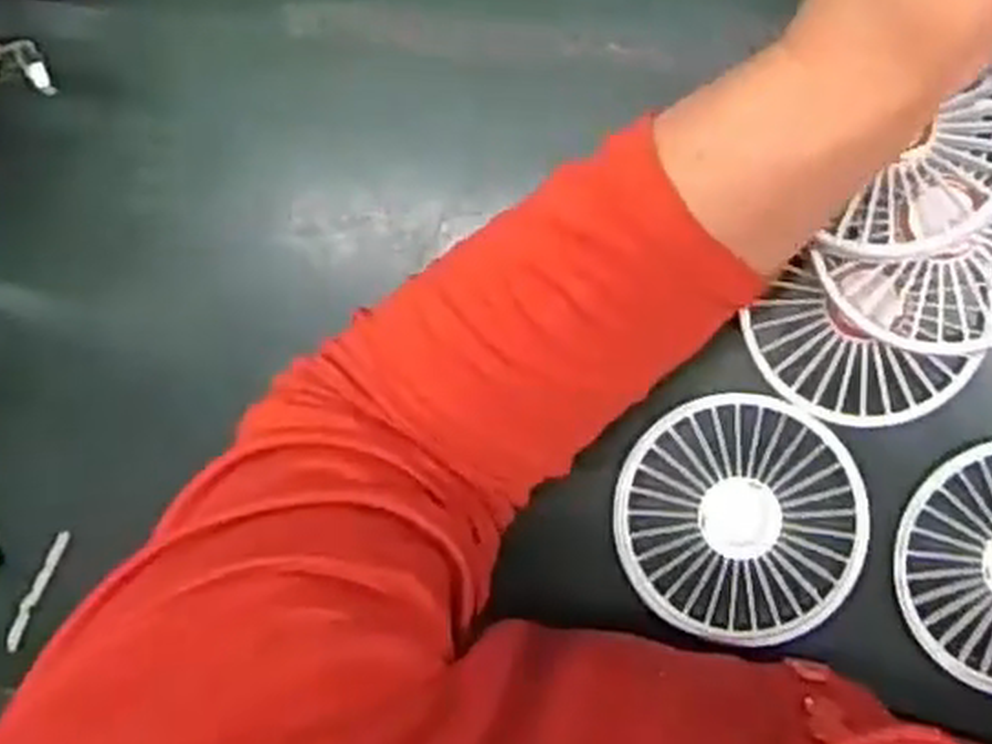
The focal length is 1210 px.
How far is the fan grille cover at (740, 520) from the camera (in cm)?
43.8
